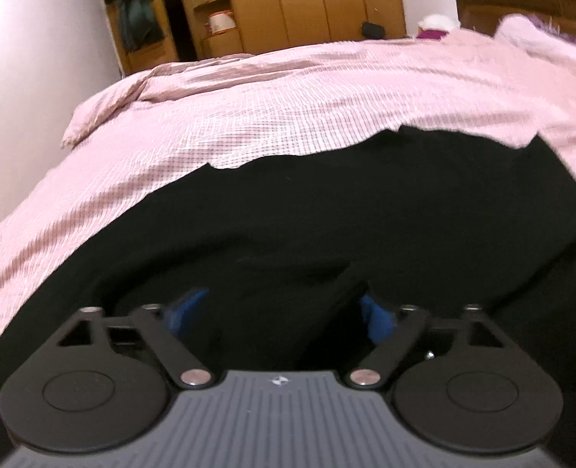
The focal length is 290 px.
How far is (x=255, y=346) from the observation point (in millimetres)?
148

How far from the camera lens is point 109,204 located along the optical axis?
32.3 centimetres

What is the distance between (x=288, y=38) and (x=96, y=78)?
1926mm

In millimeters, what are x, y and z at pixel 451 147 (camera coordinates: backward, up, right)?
(-293, 103, 198)

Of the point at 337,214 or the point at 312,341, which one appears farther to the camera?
the point at 337,214

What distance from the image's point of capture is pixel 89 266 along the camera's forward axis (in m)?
0.229

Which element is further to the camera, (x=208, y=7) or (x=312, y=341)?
(x=208, y=7)

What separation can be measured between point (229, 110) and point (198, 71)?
47.1 cm

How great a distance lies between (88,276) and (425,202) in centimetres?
31.3

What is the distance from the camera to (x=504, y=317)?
13.5cm

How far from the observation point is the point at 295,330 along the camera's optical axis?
0.144 m

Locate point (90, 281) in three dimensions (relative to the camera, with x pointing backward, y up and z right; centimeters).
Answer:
(-21.2, -4.5, -18.0)

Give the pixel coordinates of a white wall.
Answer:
[32,80]

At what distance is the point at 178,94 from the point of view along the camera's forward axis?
0.794 metres

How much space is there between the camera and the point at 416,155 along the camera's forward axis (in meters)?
0.292

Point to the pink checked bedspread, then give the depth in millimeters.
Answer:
(282, 111), 463 millimeters

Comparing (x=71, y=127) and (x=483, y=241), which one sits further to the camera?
(x=71, y=127)

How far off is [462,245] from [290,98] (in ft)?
1.540

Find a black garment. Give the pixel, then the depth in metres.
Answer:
[320, 222], 0.230 metres

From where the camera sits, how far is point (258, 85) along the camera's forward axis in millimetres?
713
